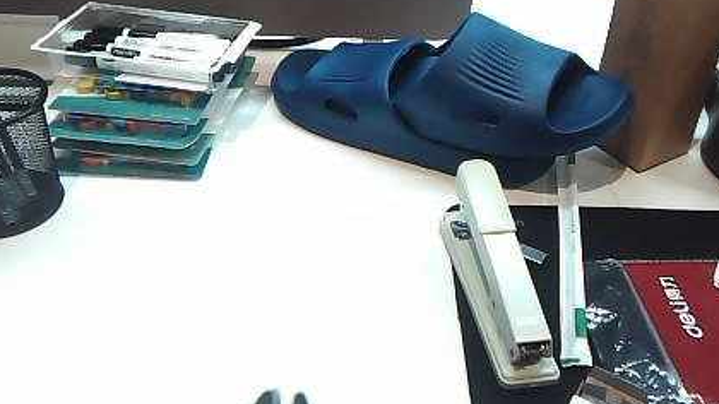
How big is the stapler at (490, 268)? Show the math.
Real size ≈ 15.0 cm
Edges: (458, 171), (530, 385)
Size in the image = sqrt((530 - 458)^2 + (385 - 171)^2) = 226 px
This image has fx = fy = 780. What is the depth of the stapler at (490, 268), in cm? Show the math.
Distance from the camera = focal length * real size / size in the image = 780 * 15.0 / 226 = 51.8 cm
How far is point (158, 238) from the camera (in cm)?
58.5
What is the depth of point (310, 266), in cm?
56.3
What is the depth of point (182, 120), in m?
0.65
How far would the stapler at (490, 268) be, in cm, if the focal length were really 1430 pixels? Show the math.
Distance from the camera = focal length * real size / size in the image = 1430 * 15.0 / 226 = 94.9 cm
